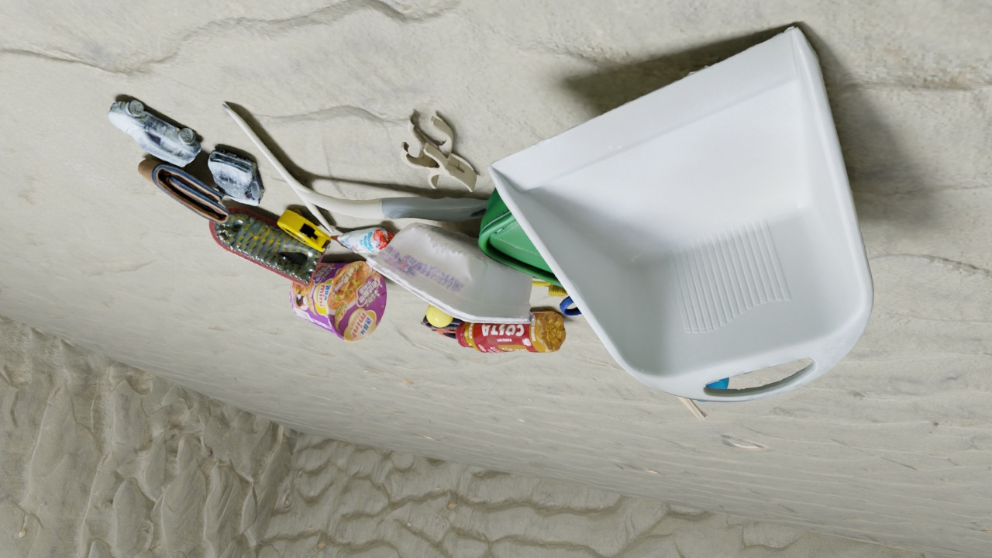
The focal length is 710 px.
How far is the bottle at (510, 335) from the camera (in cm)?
101.3
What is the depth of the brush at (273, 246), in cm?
91.2
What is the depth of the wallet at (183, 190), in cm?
80.2
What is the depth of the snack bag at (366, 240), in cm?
86.1
